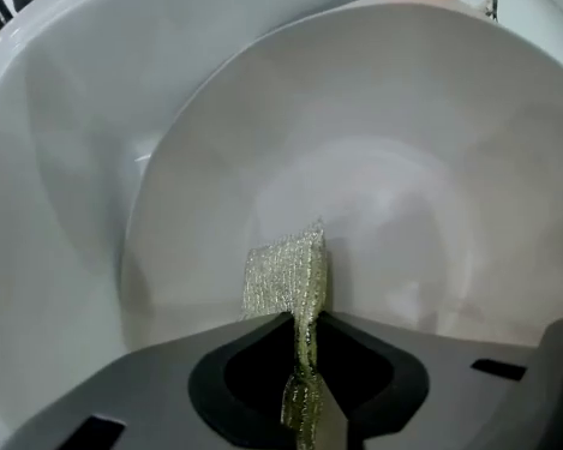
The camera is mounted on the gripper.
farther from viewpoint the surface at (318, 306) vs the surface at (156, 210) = surface at (156, 210)
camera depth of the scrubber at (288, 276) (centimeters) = 11.0
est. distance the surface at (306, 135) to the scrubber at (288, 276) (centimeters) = 11.6
